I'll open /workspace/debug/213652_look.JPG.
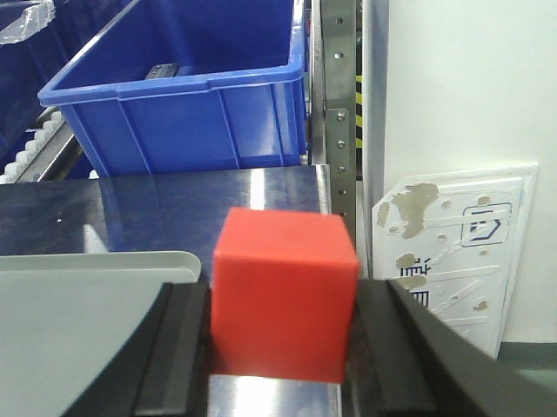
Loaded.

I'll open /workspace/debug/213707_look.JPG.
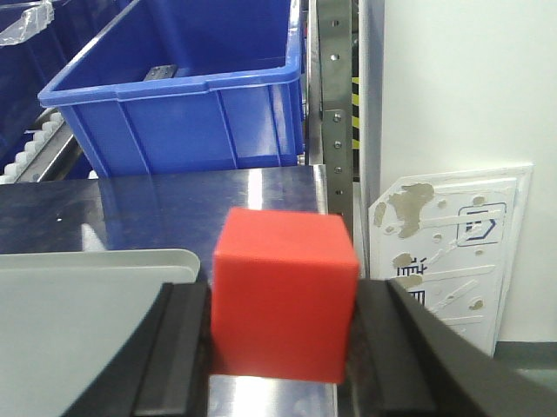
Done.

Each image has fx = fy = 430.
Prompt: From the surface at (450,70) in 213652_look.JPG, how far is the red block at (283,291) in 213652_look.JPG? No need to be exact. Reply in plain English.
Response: The distance of the surface at (450,70) in 213652_look.JPG from the red block at (283,291) in 213652_look.JPG is about 0.75 m.

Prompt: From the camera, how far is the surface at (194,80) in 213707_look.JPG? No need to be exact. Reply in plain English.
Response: The surface at (194,80) in 213707_look.JPG lies at roughly 0.54 m from the camera.

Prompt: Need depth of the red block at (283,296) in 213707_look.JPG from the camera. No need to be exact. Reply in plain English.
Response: The depth of the red block at (283,296) in 213707_look.JPG is 0.10 m.

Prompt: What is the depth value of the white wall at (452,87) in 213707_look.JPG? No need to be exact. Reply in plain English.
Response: The camera sees the white wall at (452,87) in 213707_look.JPG at a depth of 0.76 m.

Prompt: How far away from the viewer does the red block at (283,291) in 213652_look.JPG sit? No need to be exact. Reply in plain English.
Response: The red block at (283,291) in 213652_look.JPG sits 0.10 m from the camera.

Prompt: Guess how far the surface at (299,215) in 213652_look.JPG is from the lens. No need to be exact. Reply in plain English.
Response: The depth at the surface at (299,215) in 213652_look.JPG is 0.12 m.

